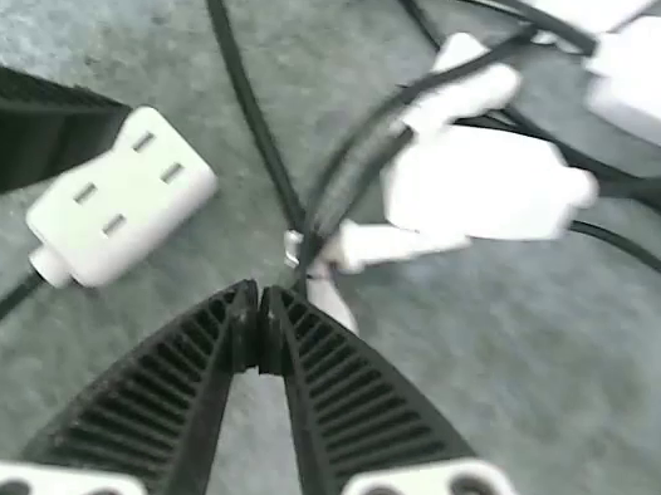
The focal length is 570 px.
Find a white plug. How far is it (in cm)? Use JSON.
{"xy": [114, 207], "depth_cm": 15.9}
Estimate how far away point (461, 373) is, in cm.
17.8
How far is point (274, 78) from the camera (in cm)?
18.7
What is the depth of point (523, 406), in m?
0.177
